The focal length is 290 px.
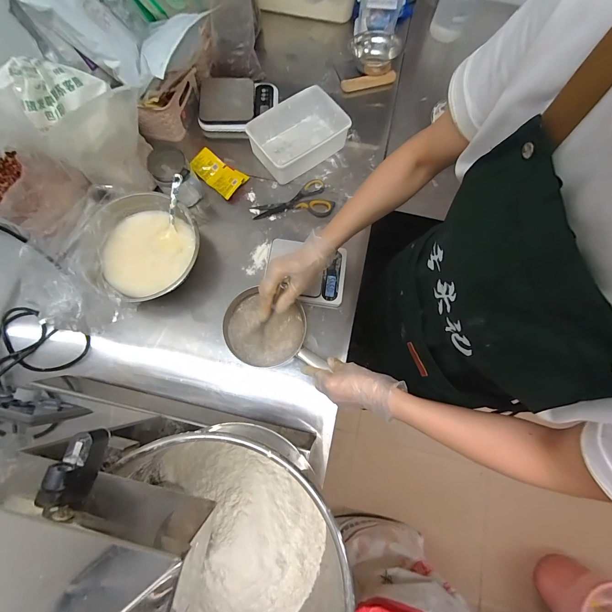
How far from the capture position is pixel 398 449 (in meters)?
1.29

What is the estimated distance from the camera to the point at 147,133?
0.73 metres

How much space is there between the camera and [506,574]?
1.26 m

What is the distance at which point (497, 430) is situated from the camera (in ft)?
1.22

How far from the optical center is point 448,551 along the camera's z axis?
3.987 ft

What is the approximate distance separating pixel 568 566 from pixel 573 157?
165.5 cm

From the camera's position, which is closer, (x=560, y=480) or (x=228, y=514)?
(x=560, y=480)

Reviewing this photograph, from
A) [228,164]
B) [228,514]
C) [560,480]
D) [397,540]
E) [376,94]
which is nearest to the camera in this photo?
[560,480]

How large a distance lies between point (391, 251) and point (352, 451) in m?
0.86

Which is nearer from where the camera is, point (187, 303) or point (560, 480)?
point (560, 480)

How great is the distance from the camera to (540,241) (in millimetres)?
246

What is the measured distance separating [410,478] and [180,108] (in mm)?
1563

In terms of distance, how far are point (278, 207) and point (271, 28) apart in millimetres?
590

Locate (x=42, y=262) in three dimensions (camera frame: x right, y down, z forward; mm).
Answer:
(-477, -79, 530)

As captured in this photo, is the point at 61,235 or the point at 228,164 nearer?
the point at 61,235

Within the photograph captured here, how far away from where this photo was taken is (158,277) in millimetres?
615

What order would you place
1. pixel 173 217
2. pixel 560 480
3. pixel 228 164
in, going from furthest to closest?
pixel 228 164, pixel 173 217, pixel 560 480

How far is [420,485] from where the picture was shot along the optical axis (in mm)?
1295

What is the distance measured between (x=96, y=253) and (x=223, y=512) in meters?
0.52

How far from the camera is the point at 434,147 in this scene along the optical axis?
412 mm

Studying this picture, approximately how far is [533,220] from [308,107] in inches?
26.45

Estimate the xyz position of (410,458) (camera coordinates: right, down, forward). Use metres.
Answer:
(0.467, 0.679, 1.305)

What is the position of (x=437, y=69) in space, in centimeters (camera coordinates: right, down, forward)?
(39.6, -70.9, 87.9)
